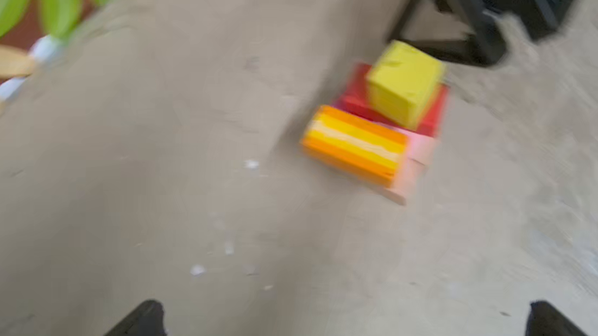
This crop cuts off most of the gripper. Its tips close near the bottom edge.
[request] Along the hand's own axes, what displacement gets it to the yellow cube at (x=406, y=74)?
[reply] right: 3.6 centimetres, then up: 1.9 centimetres, then forward: 12.3 centimetres
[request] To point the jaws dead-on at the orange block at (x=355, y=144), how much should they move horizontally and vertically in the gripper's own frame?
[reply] right: 0.9 centimetres, then down: 2.1 centimetres
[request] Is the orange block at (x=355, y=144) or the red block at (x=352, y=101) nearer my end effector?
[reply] the orange block
